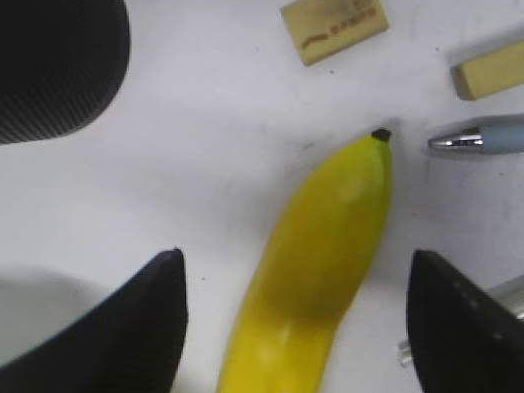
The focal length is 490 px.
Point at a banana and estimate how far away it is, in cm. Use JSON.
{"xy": [328, 231], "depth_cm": 16.1}
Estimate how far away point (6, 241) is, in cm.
20.7
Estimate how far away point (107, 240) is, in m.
0.200
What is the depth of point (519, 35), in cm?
16.7
